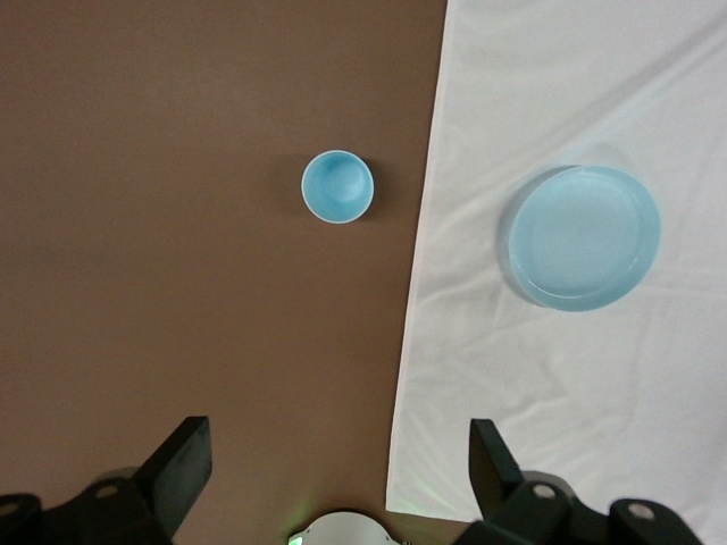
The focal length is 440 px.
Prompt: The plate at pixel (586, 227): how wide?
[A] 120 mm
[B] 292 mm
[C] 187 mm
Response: [C] 187 mm

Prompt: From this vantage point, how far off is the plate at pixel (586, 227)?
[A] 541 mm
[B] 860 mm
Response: [A] 541 mm

